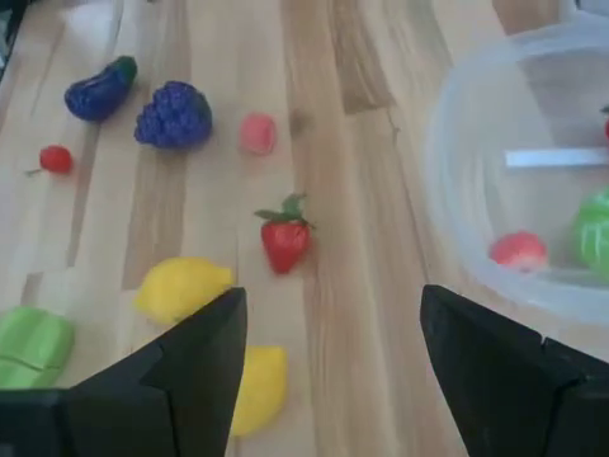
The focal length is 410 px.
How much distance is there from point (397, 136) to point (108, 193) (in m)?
0.236

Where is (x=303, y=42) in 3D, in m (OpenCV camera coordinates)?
(-0.001, -0.164, 0.366)

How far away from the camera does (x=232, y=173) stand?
0.320 metres

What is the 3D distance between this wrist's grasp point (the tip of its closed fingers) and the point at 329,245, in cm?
16.7

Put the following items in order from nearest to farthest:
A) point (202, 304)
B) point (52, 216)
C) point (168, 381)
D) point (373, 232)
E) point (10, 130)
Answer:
point (168, 381) → point (202, 304) → point (373, 232) → point (52, 216) → point (10, 130)

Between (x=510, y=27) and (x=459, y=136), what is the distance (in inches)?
4.70

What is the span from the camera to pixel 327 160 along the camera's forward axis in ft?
1.002

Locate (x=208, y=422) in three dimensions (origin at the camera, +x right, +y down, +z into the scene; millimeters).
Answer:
(-17, 35, 74)

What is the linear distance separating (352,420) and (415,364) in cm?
4.7

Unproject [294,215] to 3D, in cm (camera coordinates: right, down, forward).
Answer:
(-0.6, -0.8, 26.0)

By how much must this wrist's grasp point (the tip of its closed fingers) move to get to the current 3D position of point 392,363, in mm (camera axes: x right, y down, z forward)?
(42, 58, 126)

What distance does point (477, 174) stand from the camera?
0.270 metres

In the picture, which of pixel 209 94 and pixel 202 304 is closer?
pixel 202 304

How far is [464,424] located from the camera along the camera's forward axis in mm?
85

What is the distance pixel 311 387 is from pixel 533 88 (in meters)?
0.253

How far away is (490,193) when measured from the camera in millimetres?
262

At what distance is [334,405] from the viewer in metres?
0.232

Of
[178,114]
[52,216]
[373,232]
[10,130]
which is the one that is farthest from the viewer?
[10,130]

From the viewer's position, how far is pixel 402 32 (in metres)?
0.345

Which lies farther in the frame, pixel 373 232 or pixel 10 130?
pixel 10 130

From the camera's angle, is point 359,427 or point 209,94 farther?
point 209,94

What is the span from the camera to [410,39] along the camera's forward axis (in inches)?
13.37

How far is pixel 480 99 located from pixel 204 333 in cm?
28.6

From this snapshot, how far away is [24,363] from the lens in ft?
0.820

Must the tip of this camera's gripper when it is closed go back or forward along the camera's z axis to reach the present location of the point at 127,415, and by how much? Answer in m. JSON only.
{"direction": "back", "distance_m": 0.063}

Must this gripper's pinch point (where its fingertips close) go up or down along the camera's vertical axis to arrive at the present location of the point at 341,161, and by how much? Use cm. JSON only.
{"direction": "up", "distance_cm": 6.8}

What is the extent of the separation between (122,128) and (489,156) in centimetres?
30.5
